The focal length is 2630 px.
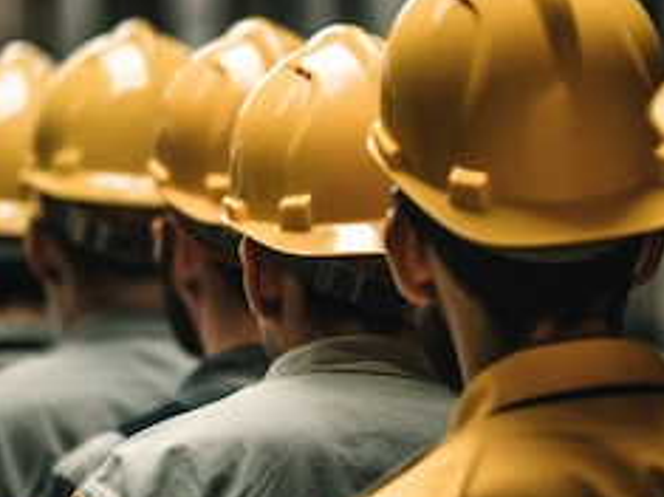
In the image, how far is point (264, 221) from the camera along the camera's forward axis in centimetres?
292

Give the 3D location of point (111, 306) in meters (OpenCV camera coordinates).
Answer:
(-0.31, 0.08, 3.75)

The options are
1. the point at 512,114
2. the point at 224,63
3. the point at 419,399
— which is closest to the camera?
the point at 512,114

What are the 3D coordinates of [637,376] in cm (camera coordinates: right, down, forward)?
(26, 11, 223)

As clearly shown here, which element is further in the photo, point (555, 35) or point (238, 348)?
point (238, 348)

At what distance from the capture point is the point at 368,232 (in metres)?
2.85

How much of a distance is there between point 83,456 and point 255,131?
0.47 meters

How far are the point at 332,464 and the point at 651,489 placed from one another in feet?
2.01

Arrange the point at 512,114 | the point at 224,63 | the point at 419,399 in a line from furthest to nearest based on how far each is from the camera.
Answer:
1. the point at 224,63
2. the point at 419,399
3. the point at 512,114

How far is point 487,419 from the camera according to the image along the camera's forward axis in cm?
219

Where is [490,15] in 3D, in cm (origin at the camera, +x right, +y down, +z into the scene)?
(14, -21, 233)

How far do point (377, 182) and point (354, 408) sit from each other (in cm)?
27

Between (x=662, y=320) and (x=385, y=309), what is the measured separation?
439cm

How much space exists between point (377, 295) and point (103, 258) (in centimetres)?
104

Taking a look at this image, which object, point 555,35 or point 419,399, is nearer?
point 555,35

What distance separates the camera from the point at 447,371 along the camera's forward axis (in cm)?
243

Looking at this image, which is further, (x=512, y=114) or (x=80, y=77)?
(x=80, y=77)

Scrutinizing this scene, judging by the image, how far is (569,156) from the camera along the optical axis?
2268mm

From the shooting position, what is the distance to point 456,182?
2.28 metres

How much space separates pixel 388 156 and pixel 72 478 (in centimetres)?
88

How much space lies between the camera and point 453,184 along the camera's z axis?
7.47ft

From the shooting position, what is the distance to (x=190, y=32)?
11.6m

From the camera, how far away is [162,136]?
3497mm
